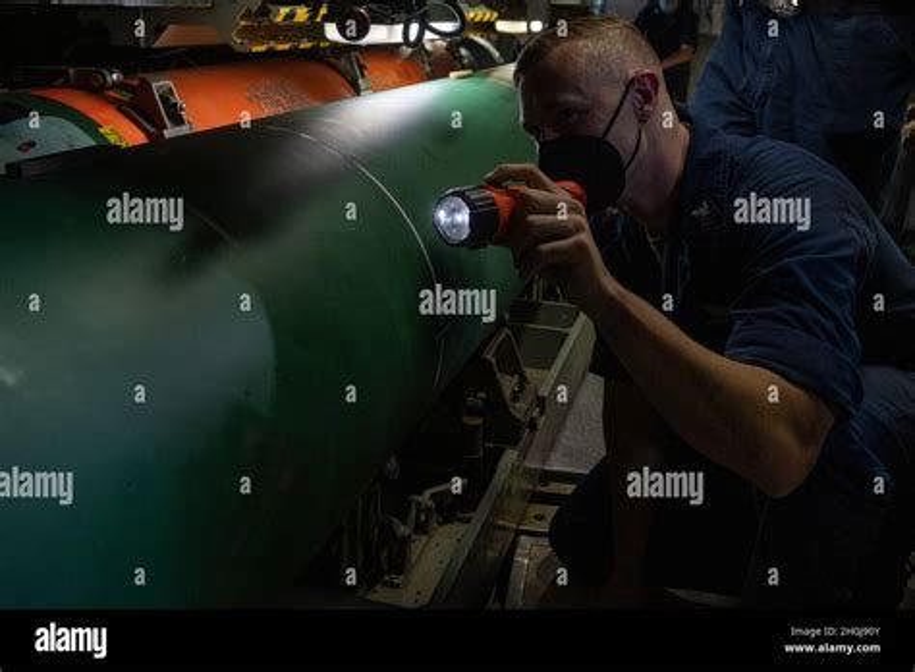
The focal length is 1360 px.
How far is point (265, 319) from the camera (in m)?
1.215
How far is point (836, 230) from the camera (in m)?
1.336
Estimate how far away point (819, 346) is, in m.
1.271
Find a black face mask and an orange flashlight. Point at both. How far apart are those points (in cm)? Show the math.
Black face mask: pixel (589, 163), depth ≈ 148.5 cm
Orange flashlight: pixel (481, 213), depth ≈ 123.9 cm
Gap across the image ≈ 14.4 cm
Depth gap = 148.5 − 123.9 = 24.6 cm
Straight-line distance = √(gap across the image² + depth gap²) = √(14.4² + 24.6²) = 28.5 cm
